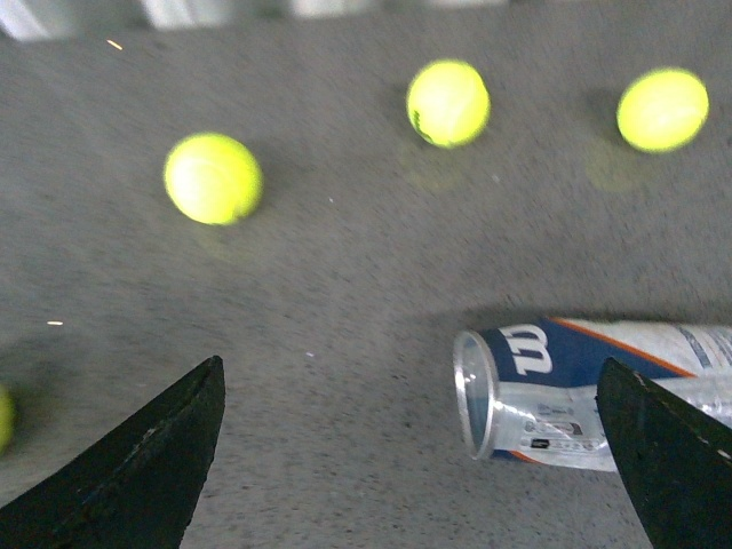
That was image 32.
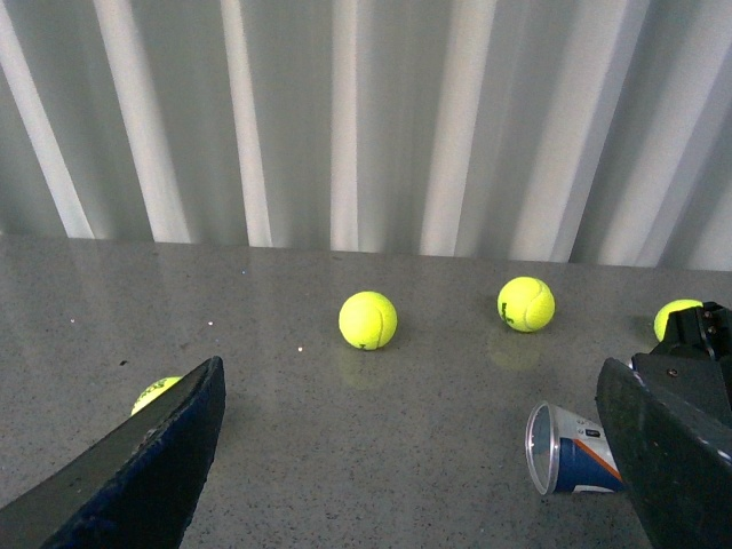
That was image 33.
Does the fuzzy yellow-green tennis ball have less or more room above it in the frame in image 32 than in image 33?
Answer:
less
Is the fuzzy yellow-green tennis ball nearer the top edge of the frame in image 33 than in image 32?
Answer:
no
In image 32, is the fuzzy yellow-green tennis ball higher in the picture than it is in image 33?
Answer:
yes
